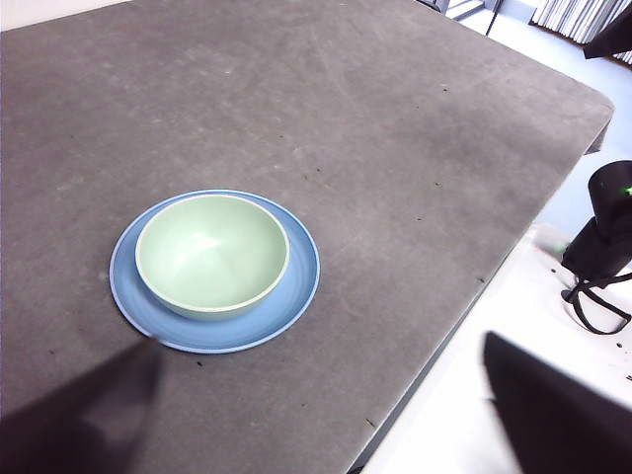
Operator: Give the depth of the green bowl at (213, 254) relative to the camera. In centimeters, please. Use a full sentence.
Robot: The range from the camera to the green bowl at (213, 254) is 47.6 cm.
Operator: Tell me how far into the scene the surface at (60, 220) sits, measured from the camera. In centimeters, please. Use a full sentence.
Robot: The surface at (60, 220) appears at a camera distance of 48.0 cm.
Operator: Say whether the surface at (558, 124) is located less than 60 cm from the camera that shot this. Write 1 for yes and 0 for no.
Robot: 0
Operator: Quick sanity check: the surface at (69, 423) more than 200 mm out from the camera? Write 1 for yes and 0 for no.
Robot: 0
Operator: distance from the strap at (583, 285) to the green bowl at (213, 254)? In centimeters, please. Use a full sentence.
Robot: A string stretched from the strap at (583, 285) to the green bowl at (213, 254) would measure 41.9 cm.
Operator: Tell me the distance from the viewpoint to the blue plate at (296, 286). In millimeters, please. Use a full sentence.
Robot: The estimated depth of the blue plate at (296, 286) from the camera is 460 mm.
